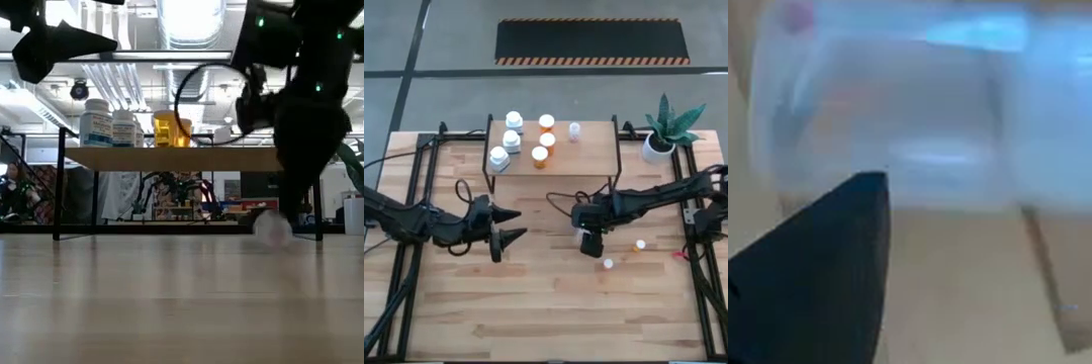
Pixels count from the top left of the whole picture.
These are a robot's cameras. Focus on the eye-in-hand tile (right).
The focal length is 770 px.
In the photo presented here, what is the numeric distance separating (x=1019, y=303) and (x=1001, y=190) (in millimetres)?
24

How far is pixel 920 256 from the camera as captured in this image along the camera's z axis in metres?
0.156

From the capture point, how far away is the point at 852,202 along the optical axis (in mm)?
95

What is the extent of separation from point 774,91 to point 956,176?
0.038 metres

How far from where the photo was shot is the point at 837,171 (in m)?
0.150

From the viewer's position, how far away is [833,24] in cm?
14.6

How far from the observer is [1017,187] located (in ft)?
0.488

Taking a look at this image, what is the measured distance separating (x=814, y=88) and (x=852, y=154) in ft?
0.047

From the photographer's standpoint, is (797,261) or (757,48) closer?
(797,261)

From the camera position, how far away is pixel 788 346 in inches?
2.76

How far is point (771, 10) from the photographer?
150mm

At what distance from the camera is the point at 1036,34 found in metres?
0.144

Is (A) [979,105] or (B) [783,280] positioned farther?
(A) [979,105]

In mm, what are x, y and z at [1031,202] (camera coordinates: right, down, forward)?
(24, 4, 152)

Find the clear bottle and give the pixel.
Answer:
[956,112]

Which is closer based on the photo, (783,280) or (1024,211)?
(783,280)

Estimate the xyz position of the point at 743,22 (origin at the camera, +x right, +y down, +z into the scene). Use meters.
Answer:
(-0.032, -0.031, 0.151)

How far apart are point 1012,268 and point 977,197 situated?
1.7cm
